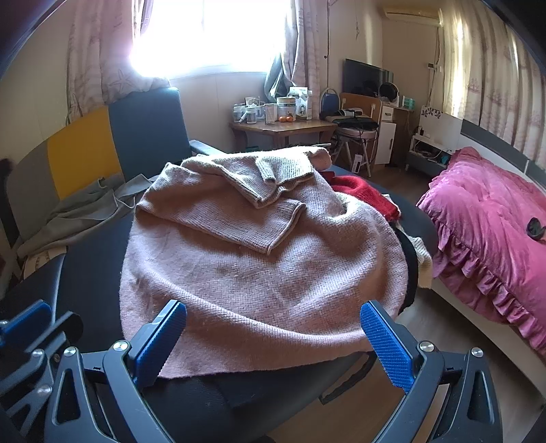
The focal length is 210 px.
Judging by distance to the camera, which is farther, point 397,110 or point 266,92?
point 397,110

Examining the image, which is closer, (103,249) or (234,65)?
(103,249)

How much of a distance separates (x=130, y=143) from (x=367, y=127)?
1.648m

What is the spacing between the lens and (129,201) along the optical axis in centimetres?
62.7

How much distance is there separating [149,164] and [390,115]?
6.944 feet

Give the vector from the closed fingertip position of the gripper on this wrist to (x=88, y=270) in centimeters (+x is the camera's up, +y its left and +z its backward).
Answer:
(-2.3, 34.4, -16.1)

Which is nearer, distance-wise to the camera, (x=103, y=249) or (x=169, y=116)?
(x=103, y=249)

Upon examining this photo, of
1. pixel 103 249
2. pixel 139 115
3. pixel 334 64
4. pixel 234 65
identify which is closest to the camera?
pixel 103 249

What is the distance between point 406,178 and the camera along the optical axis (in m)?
1.857

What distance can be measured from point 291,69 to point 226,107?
55.2 centimetres

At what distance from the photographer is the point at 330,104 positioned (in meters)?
1.491

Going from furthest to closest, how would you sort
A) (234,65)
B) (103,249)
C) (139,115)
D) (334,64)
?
(334,64), (234,65), (139,115), (103,249)

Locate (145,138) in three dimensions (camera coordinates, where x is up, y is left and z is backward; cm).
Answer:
(45.6, 56.5, -76.5)

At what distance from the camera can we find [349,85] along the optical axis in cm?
161.1

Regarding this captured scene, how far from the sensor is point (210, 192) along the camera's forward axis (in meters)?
0.317

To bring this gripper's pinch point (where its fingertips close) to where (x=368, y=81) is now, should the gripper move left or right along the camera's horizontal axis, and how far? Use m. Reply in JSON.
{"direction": "right", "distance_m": 1.055}

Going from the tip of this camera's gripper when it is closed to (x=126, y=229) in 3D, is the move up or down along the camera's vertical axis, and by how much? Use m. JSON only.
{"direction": "up", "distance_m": 0.058}

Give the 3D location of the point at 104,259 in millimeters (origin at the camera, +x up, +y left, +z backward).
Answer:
(-39, 316, -314)

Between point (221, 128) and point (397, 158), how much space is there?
201.9 centimetres

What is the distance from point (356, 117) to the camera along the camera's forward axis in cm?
139.2

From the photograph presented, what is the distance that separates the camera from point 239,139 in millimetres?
1336

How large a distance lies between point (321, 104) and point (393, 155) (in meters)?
1.200

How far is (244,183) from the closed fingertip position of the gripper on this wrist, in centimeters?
18.7

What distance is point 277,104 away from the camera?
1125 millimetres

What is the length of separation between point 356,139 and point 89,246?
5.459 ft

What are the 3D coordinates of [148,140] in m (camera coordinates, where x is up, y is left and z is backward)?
(0.453, 0.553, -0.778)

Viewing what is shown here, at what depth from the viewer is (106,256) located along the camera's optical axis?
0.319 meters
